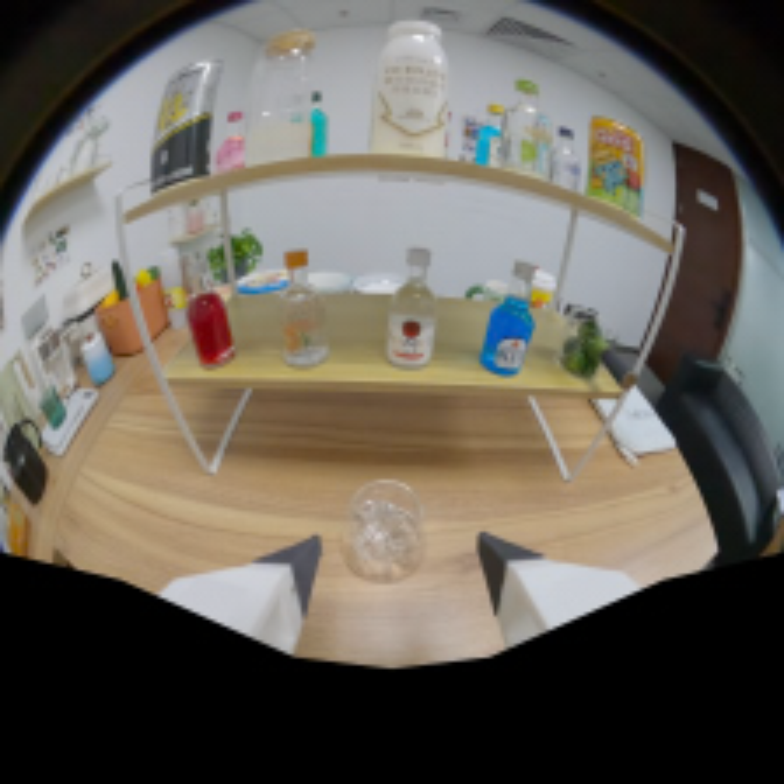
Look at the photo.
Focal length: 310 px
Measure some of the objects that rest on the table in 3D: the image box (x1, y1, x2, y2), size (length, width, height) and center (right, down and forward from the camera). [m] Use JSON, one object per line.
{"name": "clear glass cup", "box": [340, 480, 424, 584], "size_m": [0.079, 0.072, 0.075], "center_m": [-0.007, 0.136, 0.262]}

